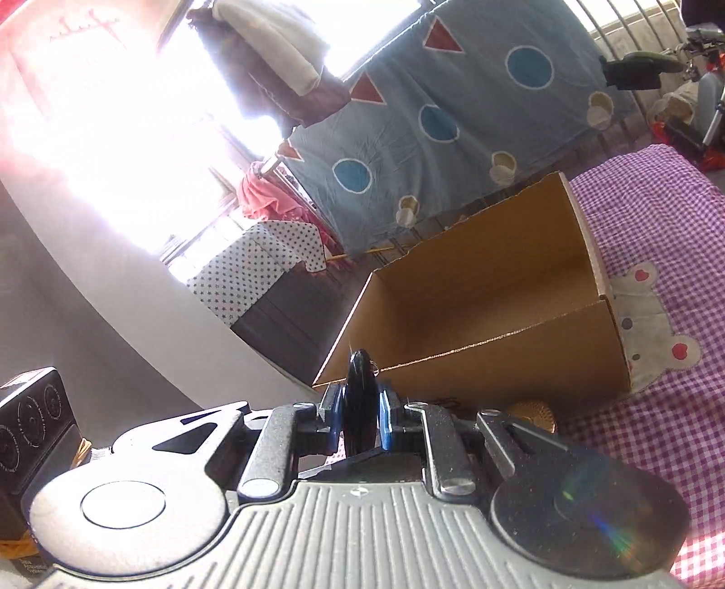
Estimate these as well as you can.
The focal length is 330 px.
- Estimate the camera's range to the spot at (232, 349). [cm]
- around 101.7 cm
- Going by depth from the camera, is the cardboard box at pixel (498, 358) the nearer one relative to the black key fob at pixel (359, 399)? Write 1 for yes and 0 for no.
- 0
- Camera-to-spot at (122, 128) range? [cm]
- around 150.9 cm
- Which is nearer in depth, the spot at (213, 250) or the spot at (611, 106)?
- the spot at (611, 106)
- Depth to the spot at (643, 278), please. [cm]
- around 24.6 cm
- what is distance between the spot at (122, 128) and the cardboard box at pixel (498, 358)
[cm]
- around 234.6 cm
